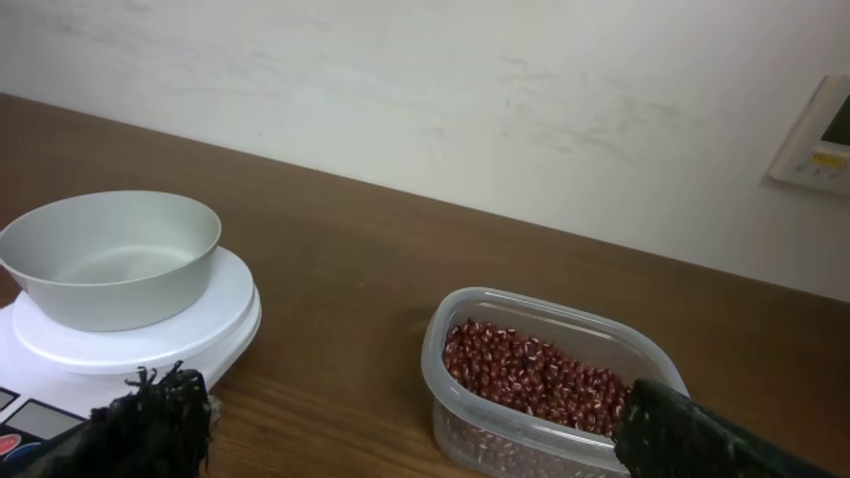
How far in front of the end effector tip, along its axis, is the scale at (67, 365)? Use inches. 4.7 in
left shift needed to align gripper with the scale at (67, 365)? yes
